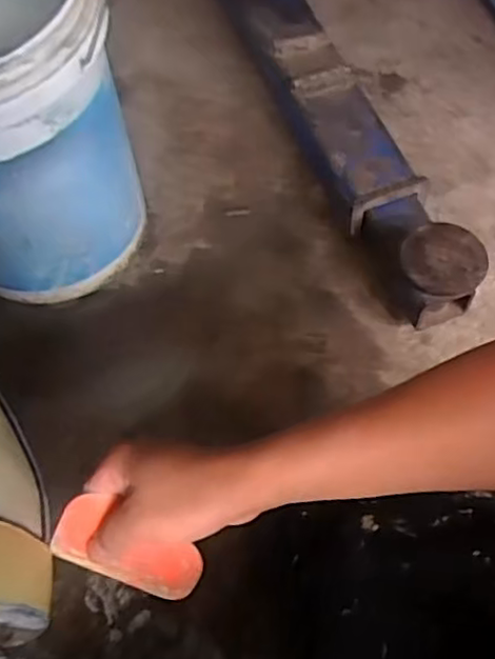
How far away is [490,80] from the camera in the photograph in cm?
108.8

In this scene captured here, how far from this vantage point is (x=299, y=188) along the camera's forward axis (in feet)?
3.364

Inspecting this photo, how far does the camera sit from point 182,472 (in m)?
0.405

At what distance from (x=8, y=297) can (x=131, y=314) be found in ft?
0.541

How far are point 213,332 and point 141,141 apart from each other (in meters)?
0.349

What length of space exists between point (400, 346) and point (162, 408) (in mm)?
315

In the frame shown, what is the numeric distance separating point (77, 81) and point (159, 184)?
1.120 feet

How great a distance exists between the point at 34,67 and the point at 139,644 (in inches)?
23.35

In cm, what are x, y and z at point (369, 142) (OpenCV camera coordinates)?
(16.5, -23.9, 92.4)

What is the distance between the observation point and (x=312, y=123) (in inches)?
37.57

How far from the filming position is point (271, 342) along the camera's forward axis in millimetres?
897

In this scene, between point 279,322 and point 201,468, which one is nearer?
point 201,468

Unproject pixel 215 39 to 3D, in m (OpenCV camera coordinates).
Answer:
(-0.042, -0.442, 1.146)

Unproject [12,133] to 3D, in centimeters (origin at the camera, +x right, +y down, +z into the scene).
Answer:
(-22.2, -18.2, 71.6)

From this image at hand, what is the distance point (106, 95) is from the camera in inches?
31.69

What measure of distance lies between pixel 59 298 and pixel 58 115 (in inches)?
11.09

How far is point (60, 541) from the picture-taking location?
1.501 ft

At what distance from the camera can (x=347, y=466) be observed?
40.6 centimetres

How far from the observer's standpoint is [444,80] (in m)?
1.087
